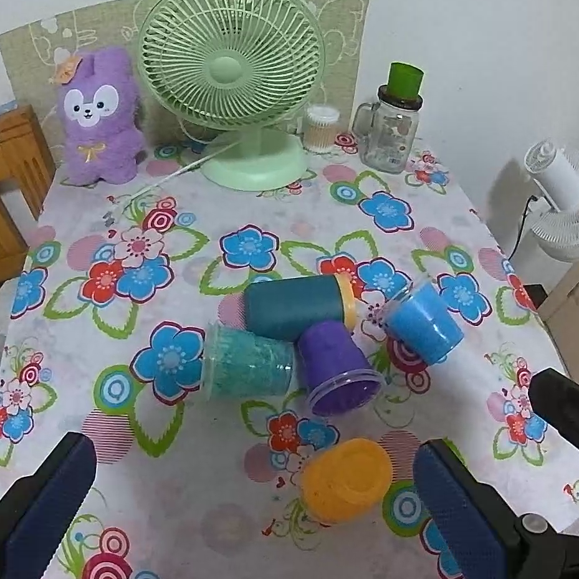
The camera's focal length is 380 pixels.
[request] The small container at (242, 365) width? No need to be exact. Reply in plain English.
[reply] Side to side, the width of the small container at (242, 365) is about 81 millimetres.
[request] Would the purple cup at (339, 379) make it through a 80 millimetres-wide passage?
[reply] Yes
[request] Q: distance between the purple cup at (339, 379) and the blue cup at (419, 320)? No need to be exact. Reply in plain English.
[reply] A straight line from the purple cup at (339, 379) to the blue cup at (419, 320) would be 124 millimetres long.
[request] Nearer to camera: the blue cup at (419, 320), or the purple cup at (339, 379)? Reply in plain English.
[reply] Between the blue cup at (419, 320) and the purple cup at (339, 379), the lens is nearest to the purple cup.
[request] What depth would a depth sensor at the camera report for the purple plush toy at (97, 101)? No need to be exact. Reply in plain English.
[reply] Seen from the camera, the purple plush toy at (97, 101) lies at a depth of 465 millimetres.
